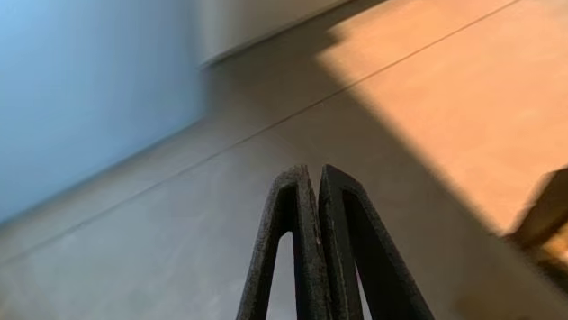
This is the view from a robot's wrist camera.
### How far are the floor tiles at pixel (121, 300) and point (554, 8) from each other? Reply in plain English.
Close to 125.8 centimetres.

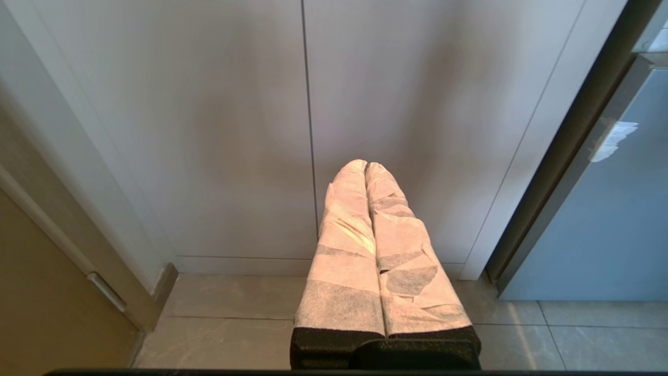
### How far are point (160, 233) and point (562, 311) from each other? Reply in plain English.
Close to 124.2 centimetres.

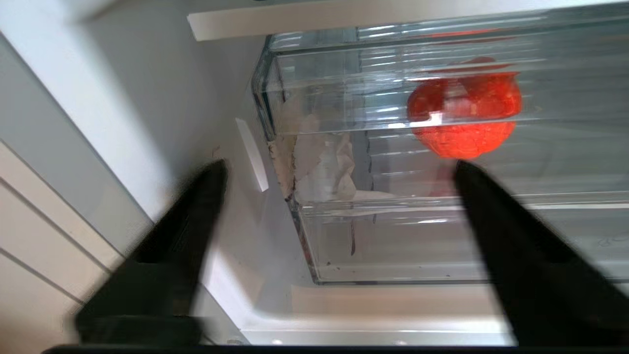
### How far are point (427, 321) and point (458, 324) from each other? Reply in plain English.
Close to 1.7 centimetres.

